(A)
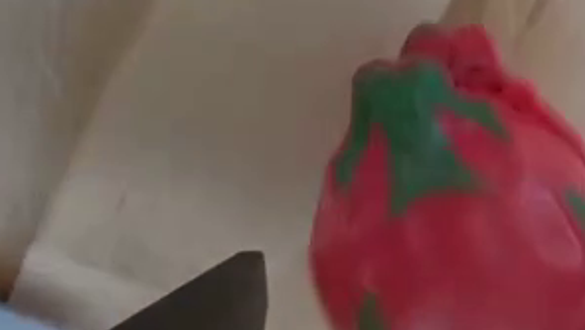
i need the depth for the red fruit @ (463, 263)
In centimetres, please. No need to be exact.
roughly 8cm

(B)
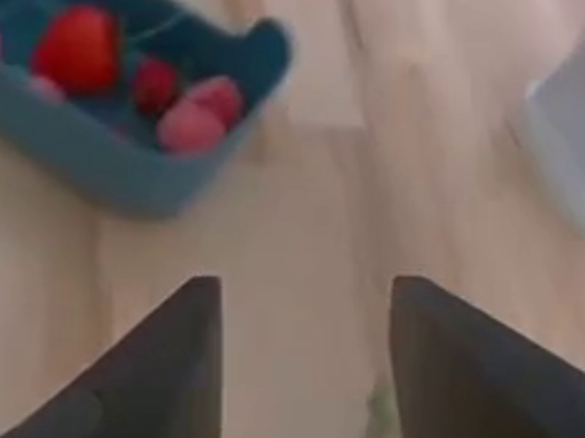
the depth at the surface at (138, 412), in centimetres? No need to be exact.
roughly 7cm

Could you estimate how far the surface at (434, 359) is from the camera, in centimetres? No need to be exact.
roughly 9cm

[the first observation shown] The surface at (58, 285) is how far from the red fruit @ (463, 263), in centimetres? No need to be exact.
roughly 9cm

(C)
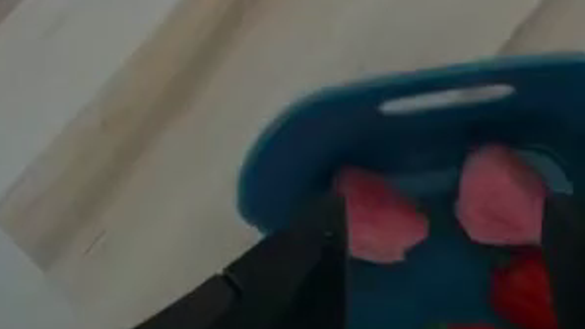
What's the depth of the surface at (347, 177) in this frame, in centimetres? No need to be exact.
roughly 18cm

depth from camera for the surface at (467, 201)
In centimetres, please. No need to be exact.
roughly 18cm

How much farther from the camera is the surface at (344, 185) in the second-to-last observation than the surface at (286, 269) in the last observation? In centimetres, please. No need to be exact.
31cm

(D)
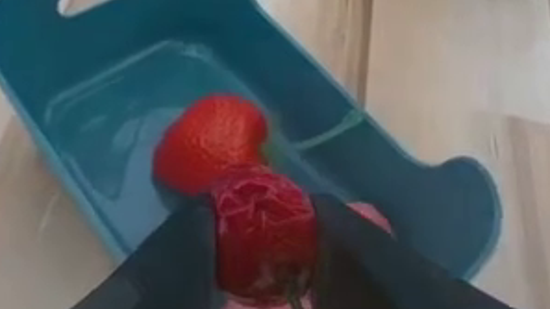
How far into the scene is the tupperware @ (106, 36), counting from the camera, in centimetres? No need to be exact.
roughly 23cm

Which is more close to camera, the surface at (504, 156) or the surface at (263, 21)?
the surface at (263, 21)

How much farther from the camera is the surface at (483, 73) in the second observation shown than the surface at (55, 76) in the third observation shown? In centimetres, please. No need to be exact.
24cm

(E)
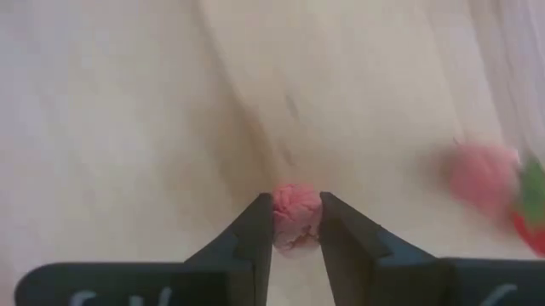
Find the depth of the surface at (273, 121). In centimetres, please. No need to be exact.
roughly 12cm

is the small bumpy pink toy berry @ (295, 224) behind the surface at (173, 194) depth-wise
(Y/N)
N

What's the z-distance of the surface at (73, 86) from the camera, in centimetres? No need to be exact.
roughly 11cm

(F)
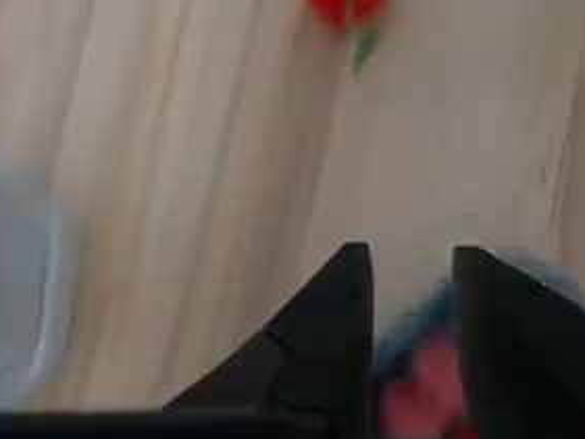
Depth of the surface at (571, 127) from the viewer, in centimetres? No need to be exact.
roughly 29cm

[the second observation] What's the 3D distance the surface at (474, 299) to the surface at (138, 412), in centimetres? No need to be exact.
roughly 32cm

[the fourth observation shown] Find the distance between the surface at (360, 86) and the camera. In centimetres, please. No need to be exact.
roughly 27cm

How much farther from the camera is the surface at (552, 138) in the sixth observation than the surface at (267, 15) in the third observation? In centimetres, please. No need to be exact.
8cm

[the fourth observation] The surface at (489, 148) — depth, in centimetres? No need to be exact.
roughly 27cm

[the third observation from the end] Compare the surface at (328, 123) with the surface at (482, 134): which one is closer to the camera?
the surface at (328, 123)

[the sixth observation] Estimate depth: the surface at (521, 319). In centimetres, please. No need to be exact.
roughly 8cm

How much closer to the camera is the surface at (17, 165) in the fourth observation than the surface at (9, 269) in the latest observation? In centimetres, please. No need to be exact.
8cm

